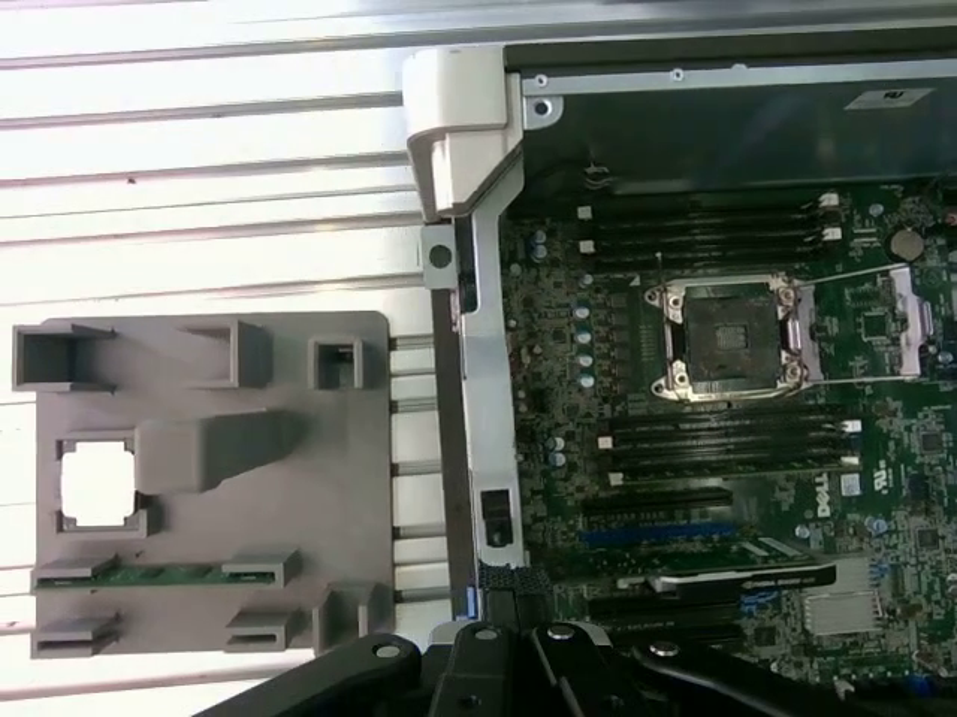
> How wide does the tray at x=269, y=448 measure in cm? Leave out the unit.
21.8
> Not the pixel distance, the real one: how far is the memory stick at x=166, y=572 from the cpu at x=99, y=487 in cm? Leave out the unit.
6.4
